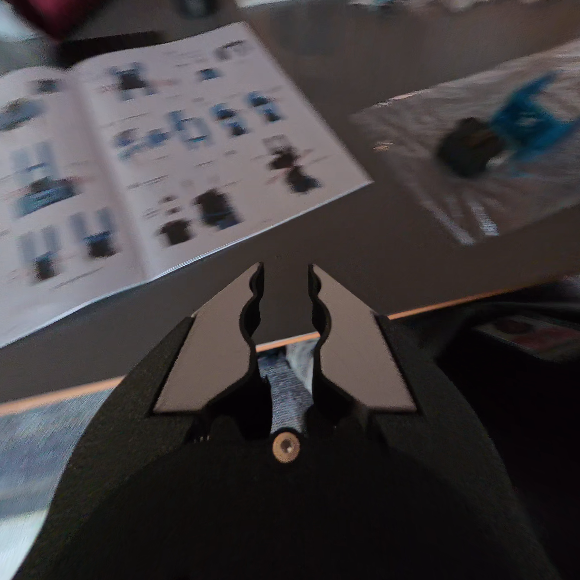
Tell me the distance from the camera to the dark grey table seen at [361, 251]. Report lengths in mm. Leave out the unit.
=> 204
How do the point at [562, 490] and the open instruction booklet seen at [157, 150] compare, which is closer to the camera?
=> point at [562, 490]
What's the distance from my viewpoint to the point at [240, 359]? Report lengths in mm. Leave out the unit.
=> 76
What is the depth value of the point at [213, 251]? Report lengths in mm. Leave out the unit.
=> 204
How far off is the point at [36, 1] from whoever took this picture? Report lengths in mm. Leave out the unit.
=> 260
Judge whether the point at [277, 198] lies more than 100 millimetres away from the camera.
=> Yes
